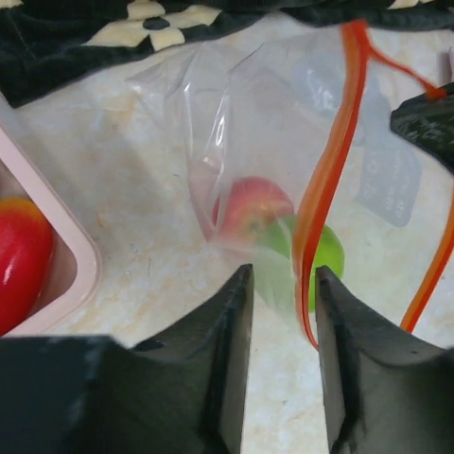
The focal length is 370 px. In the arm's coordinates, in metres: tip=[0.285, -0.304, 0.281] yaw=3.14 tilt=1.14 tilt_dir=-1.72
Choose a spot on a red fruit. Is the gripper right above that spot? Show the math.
Red fruit: pixel (14, 234)
Spot straight below the gripper: (215, 302)
Error right in the image ≈ -0.172 m
Error up in the image ≈ 0.050 m
Image right, in the arm's axes = (cos(yaw), sin(yaw)) = (cos(3.14), sin(3.14)) = (-1.000, 0.002)
Image up, in the arm's axes = (-sin(yaw), cos(yaw)) = (-0.002, -1.000)
Move = error right × image right + error up × image up = -0.172 × (-1.000, 0.002) + 0.050 × (-0.002, -1.000) = (0.172, -0.050) m
New position = tip + move = (0.285, -0.304) + (0.172, -0.050) = (0.457, -0.354) m
Length of the move = √(0.172² + (-0.050)²) = 0.179 m
Lined up (within 0.02 m)? 0.179 ≥ 0.02, so no
